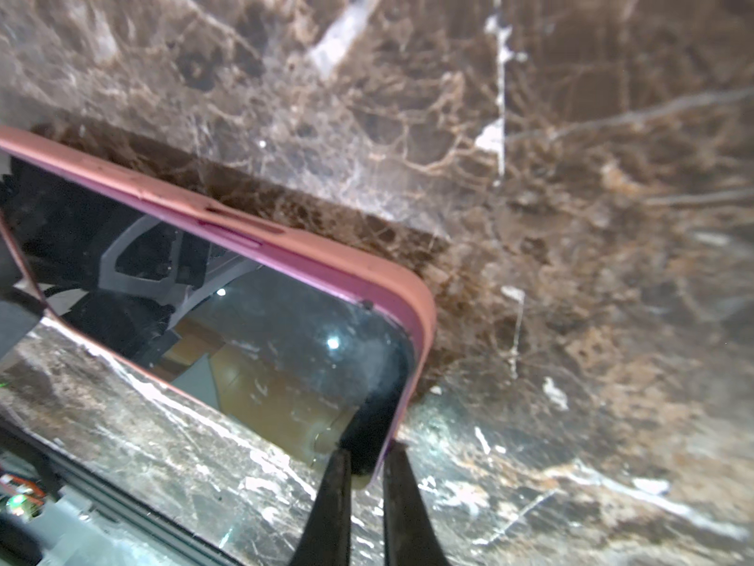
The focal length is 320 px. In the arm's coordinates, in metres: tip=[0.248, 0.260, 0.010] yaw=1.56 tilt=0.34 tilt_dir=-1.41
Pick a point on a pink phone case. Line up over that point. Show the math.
Pink phone case: at (325, 264)
Going straight down, the gripper lands at: (364, 461)
Error right in the picture ≈ -0.011 m
Error up in the picture ≈ 0.059 m
Picture right, in the arm's axes = (cos(yaw), sin(yaw)) = (cos(1.56), sin(1.56)) = (0.011, 1.000)
Picture up, in the arm's axes = (-sin(yaw), cos(yaw)) = (-1.000, 0.011)
Move = error right · picture right + error up · picture up = -0.011 · (0.011, 1.000) + 0.059 · (-1.000, 0.011) = (-0.059, -0.010) m
New position = tip + move = (0.248, 0.260) + (-0.059, -0.010) = (0.189, 0.250) m
Length of the move = √((-0.059)² + (-0.010)²) = 0.060 m
Lined up before moving (within 0.02 m)? 0.060 ≥ 0.02, so no
